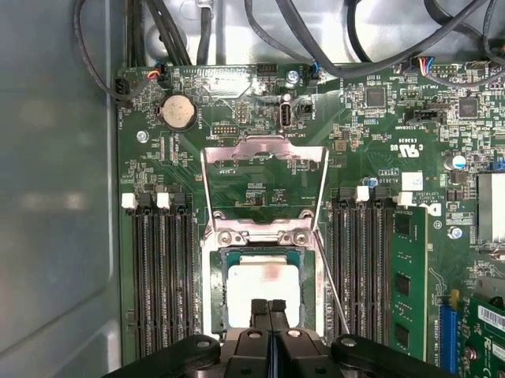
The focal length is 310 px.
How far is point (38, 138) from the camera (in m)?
0.13
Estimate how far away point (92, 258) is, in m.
0.17
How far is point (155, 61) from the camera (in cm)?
21.3
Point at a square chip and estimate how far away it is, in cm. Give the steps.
Position in the image: (469, 104)
Opposite edges: (468, 97), (468, 117)
Size in the image = 117 - 97 = 20 px
True size ≈ 1.3 cm
Depth = focal length * true size / size in the image = 310 * 1.3 / 20 = 20.1 cm
